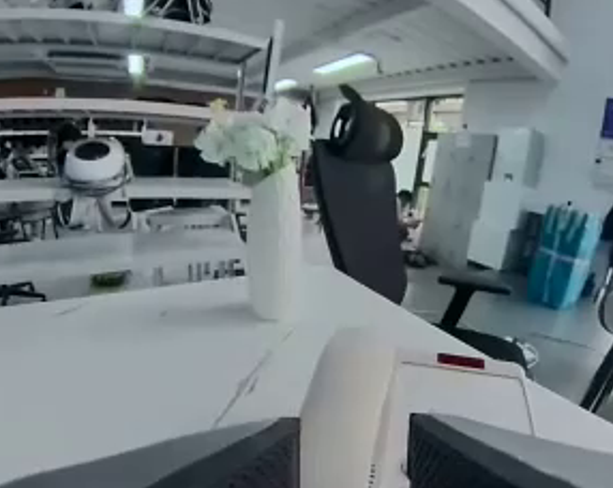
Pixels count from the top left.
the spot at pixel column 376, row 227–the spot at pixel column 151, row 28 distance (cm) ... 147
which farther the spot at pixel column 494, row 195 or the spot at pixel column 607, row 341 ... spot at pixel column 494, row 195
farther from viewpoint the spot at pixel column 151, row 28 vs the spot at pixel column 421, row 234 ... spot at pixel column 421, row 234
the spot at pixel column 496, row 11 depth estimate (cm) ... 207
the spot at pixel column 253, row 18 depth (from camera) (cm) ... 330
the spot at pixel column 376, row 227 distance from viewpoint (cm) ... 83
